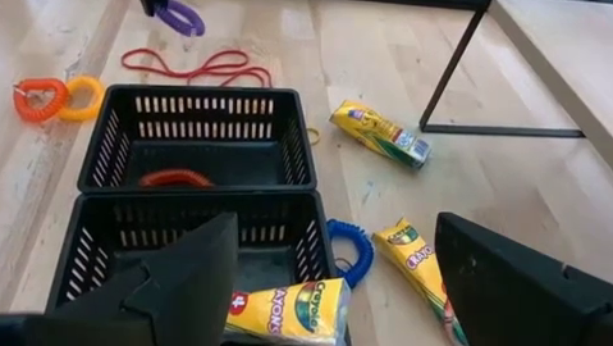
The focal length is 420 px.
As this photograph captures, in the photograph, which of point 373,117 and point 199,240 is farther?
point 373,117

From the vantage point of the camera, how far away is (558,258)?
34.8 cm

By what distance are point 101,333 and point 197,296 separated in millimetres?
30

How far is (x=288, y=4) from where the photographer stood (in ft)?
1.856

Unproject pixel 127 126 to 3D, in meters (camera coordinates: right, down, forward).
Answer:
(-0.151, -0.039, 0.343)

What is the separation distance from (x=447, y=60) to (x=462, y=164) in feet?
0.608

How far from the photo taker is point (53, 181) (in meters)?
0.322

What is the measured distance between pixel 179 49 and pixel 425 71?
293 millimetres

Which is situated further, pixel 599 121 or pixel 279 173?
pixel 279 173

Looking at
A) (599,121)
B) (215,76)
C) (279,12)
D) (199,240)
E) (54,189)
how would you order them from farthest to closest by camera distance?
(279,12), (215,76), (54,189), (599,121), (199,240)

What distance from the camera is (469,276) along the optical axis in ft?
0.297

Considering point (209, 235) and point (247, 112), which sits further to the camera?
point (247, 112)

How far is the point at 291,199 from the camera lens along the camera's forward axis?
0.932 feet

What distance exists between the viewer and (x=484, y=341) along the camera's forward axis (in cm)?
8.6

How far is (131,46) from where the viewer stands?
45.0 centimetres

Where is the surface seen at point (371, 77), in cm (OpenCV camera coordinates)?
(7.5, -11.1, 47.9)

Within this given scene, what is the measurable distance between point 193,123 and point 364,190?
0.159 m

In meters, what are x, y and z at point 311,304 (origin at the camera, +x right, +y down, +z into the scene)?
(0.002, 0.068, 0.218)

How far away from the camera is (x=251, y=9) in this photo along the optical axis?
21.30 inches

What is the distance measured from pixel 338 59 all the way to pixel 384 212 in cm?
22.1

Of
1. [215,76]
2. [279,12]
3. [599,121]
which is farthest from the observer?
[279,12]

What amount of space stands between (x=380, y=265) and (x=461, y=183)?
0.128 metres

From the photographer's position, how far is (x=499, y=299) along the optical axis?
8.0cm
